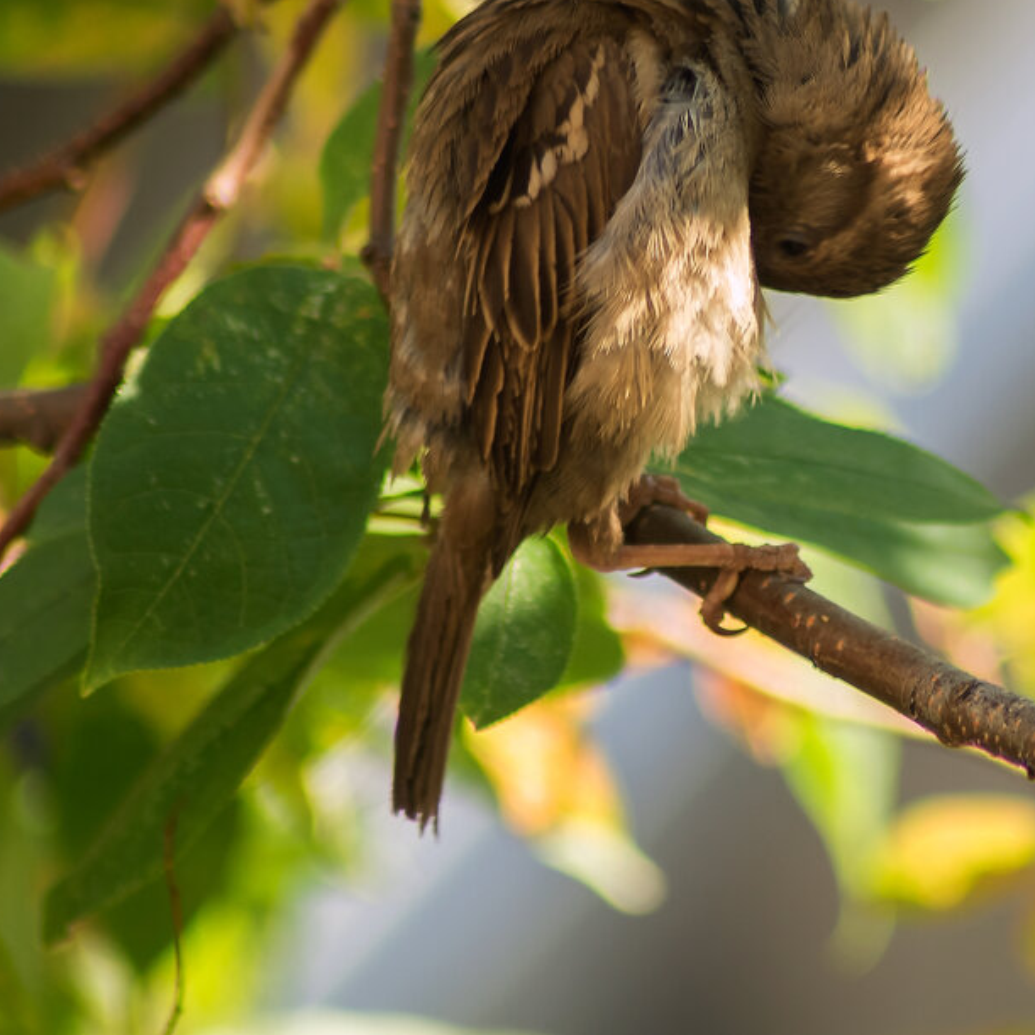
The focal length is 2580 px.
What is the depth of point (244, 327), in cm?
31.7
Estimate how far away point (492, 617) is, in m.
0.331
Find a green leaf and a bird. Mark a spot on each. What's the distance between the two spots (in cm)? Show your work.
Green leaf: pixel (236, 470), depth ≈ 30.7 cm
Bird: pixel (625, 254), depth ≈ 35.7 cm
Gap across the image ≈ 5.1 cm
Depth gap = 35.7 - 30.7 = 5.0 cm
Total distance = sqrt(gap across the image^2 + depth gap^2) = sqrt(5.1^2 + 5.0^2) = 7.1 cm
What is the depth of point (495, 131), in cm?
35.2
